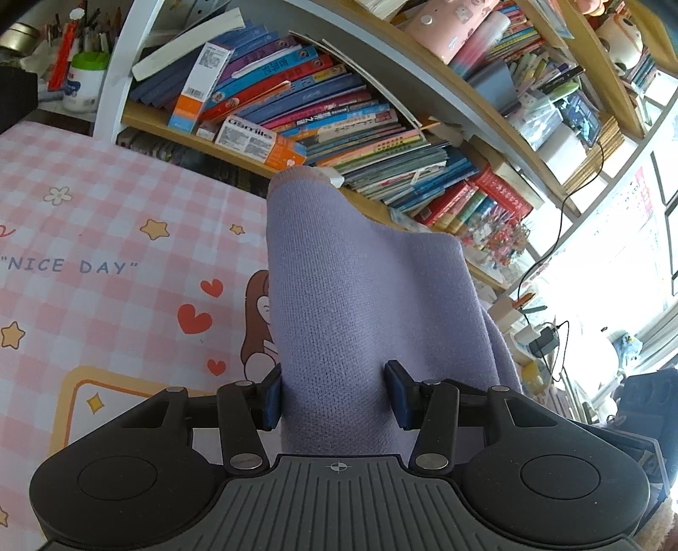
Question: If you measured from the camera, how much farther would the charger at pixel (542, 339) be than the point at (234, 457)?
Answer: 52.9 cm.

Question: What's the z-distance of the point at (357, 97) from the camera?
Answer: 44.4 cm.

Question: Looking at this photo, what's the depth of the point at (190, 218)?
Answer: 35.0 cm.

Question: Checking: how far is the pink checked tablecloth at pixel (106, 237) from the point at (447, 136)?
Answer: 60.7 cm.

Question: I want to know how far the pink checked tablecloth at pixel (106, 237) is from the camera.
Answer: 25.8 cm.

